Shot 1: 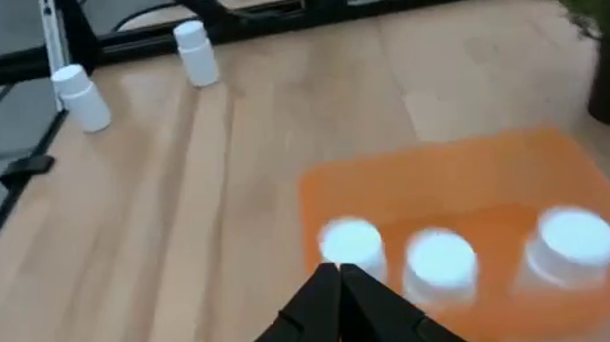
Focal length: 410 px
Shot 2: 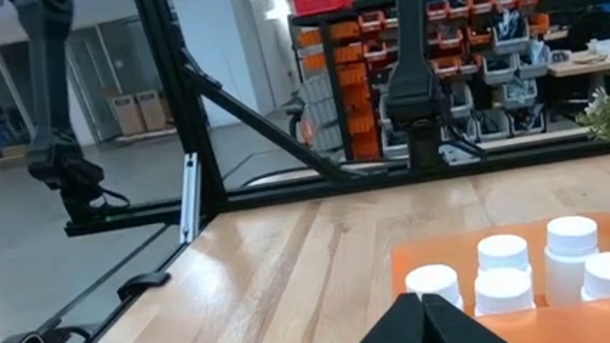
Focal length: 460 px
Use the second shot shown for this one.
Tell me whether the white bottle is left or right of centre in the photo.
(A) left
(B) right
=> (B)
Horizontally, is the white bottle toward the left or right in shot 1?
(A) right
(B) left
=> (B)
